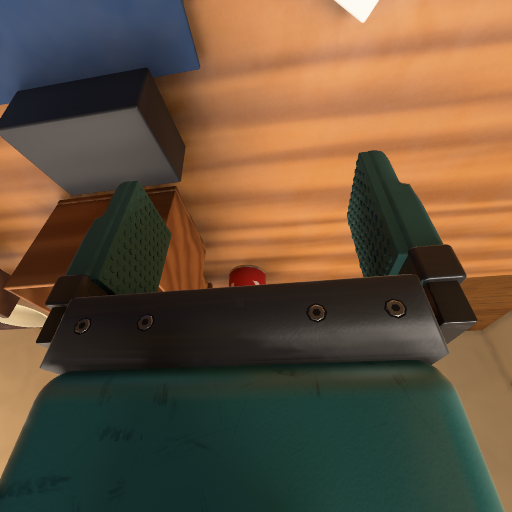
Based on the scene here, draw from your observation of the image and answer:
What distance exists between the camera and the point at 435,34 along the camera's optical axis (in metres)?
0.206

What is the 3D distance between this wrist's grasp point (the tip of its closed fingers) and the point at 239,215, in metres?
0.239

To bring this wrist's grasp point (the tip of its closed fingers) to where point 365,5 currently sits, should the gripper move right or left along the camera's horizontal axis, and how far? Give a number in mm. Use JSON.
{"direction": "right", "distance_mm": 74}

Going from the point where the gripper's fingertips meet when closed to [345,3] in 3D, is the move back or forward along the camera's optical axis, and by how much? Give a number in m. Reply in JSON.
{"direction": "forward", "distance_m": 0.043}

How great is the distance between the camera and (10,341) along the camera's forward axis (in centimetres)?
249.3

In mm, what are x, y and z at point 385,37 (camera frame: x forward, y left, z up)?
(207, -101, 171)

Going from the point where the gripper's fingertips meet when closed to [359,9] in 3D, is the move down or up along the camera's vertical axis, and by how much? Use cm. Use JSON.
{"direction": "up", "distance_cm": 13.4}

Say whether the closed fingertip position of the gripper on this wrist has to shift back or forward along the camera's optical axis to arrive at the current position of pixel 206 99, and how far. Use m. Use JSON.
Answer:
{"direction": "forward", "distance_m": 0.116}

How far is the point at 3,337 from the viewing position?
2437 millimetres

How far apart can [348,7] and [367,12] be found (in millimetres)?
13

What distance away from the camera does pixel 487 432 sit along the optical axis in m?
2.297

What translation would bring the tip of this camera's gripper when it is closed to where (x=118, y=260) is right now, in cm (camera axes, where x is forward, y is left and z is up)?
(-2.9, 4.9, -2.9)

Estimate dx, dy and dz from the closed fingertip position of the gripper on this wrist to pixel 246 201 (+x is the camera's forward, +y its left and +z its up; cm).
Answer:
(21.6, 0.9, 4.3)

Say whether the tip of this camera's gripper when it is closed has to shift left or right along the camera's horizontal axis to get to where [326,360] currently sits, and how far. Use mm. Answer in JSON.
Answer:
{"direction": "right", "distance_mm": 18}

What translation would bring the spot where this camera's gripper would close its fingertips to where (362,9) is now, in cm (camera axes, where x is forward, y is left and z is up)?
(4.5, -7.3, 13.4)

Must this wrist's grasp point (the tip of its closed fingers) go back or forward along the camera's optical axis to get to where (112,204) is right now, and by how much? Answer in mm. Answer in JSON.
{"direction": "back", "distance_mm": 18}

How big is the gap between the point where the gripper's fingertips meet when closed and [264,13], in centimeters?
16.7

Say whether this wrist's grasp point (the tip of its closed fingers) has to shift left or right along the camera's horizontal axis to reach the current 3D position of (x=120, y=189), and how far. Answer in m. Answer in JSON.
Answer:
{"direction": "left", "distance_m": 0.056}
